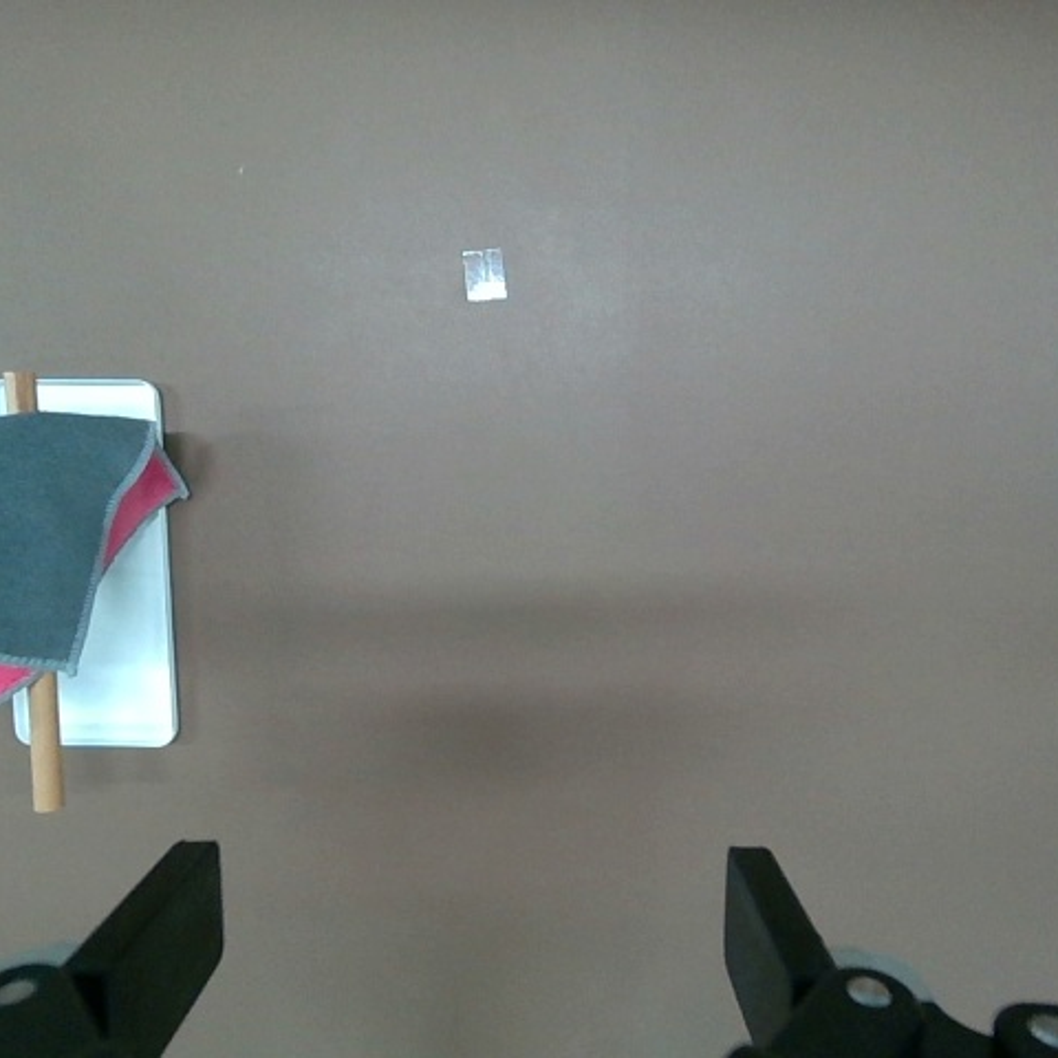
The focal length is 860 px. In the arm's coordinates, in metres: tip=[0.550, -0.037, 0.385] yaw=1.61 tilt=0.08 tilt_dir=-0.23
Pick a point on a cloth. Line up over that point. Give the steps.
Cloth: pixel (7, 512)
Spot straight below the gripper: (528, 534)
Gap right in the image ~ -0.262 m
Gap up in the image ~ 0.036 m
Image right, in the arm's axes = (cos(yaw), sin(yaw)) = (cos(1.61), sin(1.61)) = (-0.039, 0.999)
Image up, in the arm's axes = (-sin(yaw), cos(yaw)) = (-0.999, -0.039)
Move = gap right * image right + gap up * image up = -0.262 * (-0.039, 0.999) + 0.036 * (-0.999, -0.039) = (-0.026, -0.263) m
Goal = tip + move = (0.550, -0.037) + (-0.026, -0.263) = (0.524, -0.300) m
Distance to move = sqrt((-0.026)**2 + (-0.263)**2) = 0.264 m
Already lined up (within 0.02 m)? 0.264 >= 0.02, so no
